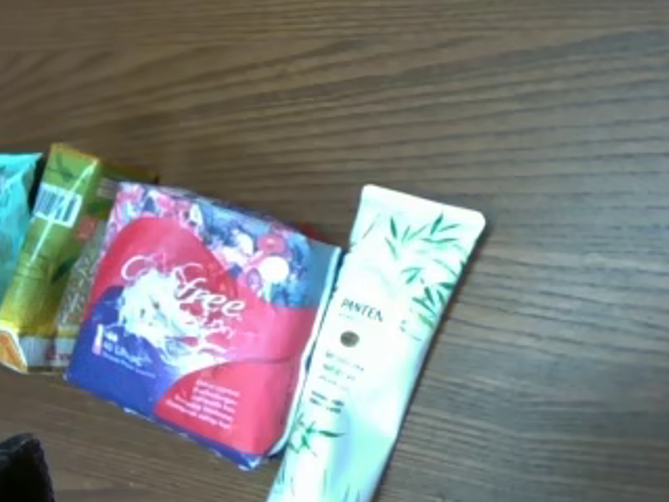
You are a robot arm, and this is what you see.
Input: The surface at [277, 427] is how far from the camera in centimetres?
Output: From the viewpoint of this photo, the surface at [277, 427] is 34.8 cm away.
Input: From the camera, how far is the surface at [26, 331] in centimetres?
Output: Measured from the camera, the surface at [26, 331] is 39.7 cm away.
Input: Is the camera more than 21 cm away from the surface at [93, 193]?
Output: yes
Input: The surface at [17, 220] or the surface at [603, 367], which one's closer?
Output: Out of the surface at [603, 367] and the surface at [17, 220], closest to the camera is the surface at [603, 367].
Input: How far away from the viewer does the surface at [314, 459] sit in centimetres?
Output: Relative to the camera, the surface at [314, 459] sits at a depth of 33.4 cm.
